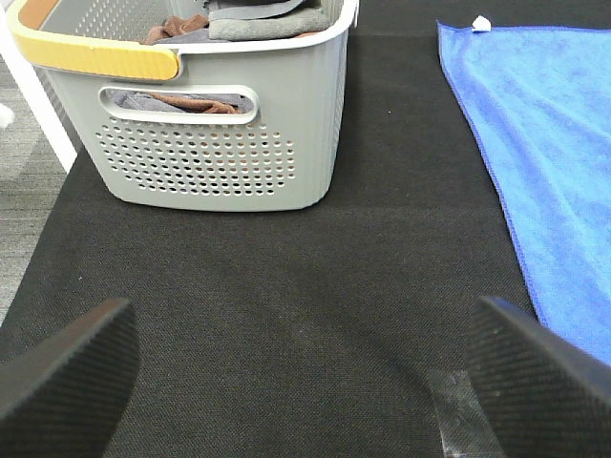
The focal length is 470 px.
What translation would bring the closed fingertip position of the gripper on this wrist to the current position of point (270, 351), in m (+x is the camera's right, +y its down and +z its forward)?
(-0.026, 0.083, 0.258)

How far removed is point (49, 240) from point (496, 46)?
2.016ft

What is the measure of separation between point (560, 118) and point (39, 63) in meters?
0.537

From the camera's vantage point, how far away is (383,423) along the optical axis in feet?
1.118

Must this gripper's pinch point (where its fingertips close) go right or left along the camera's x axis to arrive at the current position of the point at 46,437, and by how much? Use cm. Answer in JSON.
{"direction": "left", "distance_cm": 4.3}

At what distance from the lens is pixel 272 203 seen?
1.502 feet

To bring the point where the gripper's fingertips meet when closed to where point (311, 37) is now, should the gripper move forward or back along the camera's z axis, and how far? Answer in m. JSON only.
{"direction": "forward", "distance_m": 0.207}

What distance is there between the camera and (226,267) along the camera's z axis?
433mm

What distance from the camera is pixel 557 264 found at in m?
0.424

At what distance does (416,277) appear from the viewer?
421 millimetres

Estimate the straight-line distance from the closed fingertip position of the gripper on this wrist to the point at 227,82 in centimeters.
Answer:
26.1

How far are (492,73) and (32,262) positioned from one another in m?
0.577

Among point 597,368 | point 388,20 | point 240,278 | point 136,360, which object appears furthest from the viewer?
point 388,20

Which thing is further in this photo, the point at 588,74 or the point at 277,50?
the point at 588,74

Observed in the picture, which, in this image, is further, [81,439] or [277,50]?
[277,50]

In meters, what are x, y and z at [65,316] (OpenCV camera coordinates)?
(-0.202, 0.092, 0.404)

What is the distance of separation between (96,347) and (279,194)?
35.2 centimetres

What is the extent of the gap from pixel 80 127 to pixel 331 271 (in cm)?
24.9

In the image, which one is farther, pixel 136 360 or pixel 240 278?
pixel 240 278

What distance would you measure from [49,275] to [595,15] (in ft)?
2.654

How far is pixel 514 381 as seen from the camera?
0.100 metres

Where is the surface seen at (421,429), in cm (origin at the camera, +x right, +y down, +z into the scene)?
(8.4, 15.7, 33.7)

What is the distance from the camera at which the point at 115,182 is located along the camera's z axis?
45.6 cm

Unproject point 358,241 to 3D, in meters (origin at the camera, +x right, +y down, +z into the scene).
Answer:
(0.052, 0.032, 0.448)

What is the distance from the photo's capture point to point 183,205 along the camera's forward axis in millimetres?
465

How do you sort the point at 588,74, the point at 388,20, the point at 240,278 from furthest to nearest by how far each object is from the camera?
1. the point at 388,20
2. the point at 588,74
3. the point at 240,278

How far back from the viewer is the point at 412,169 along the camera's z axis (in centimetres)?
51.0
